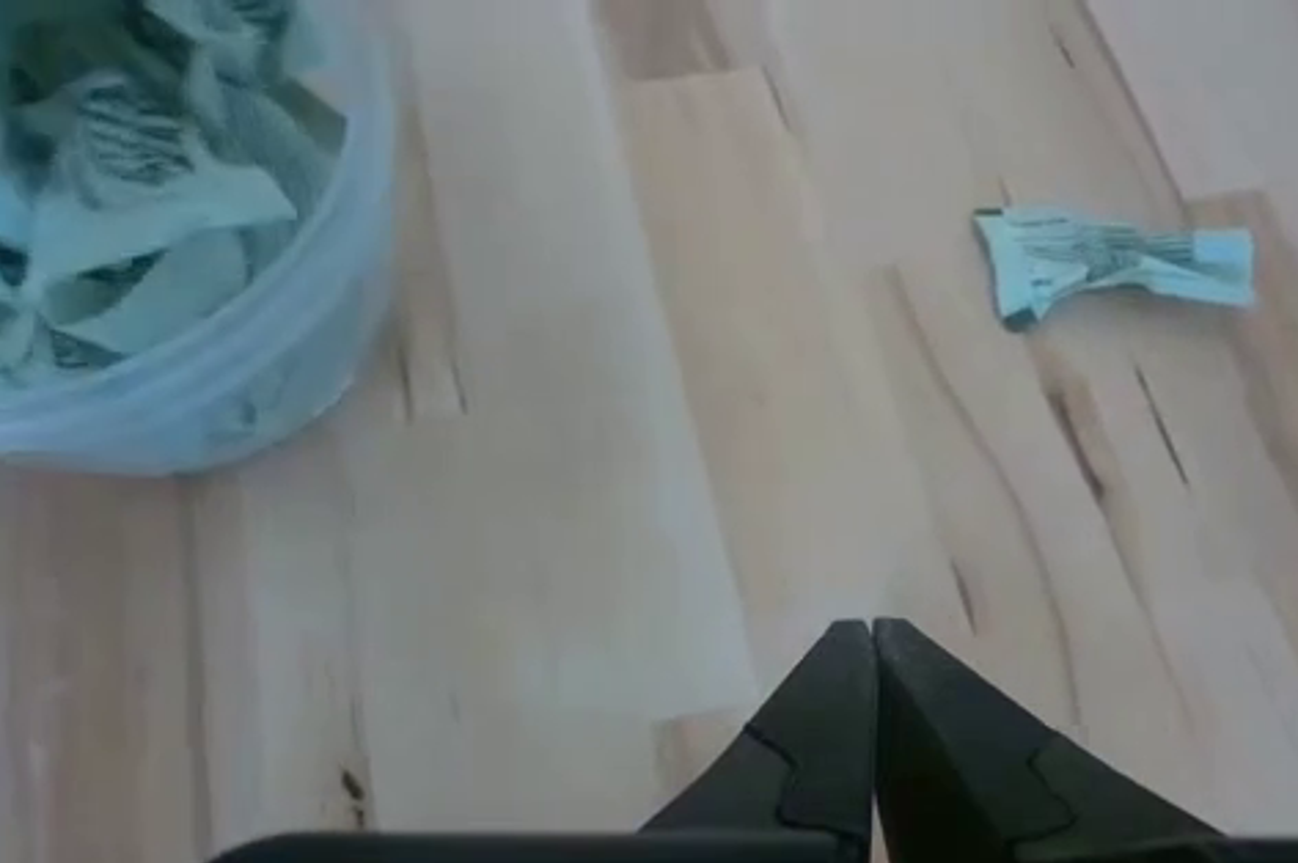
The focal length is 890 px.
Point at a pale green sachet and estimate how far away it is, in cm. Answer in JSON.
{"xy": [1065, 256], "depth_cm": 20.1}
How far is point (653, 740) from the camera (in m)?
0.162
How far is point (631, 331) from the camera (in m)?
0.190
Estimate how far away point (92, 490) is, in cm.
16.6
